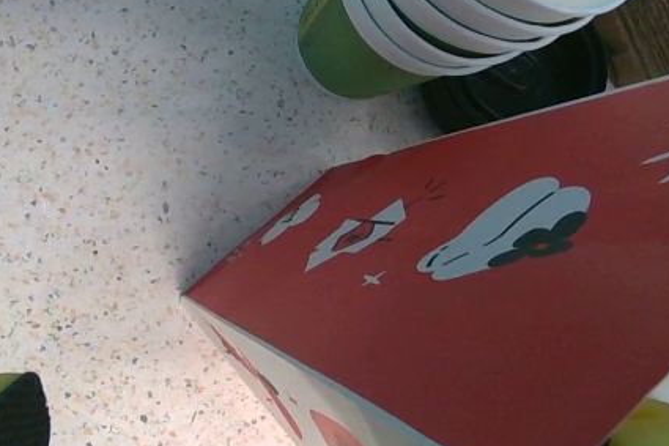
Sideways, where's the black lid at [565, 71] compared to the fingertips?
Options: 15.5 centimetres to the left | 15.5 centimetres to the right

15.5 centimetres to the right

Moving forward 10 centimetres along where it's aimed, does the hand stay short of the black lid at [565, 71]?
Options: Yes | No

Yes

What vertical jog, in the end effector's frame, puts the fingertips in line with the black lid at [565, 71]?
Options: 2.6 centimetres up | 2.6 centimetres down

2.6 centimetres down

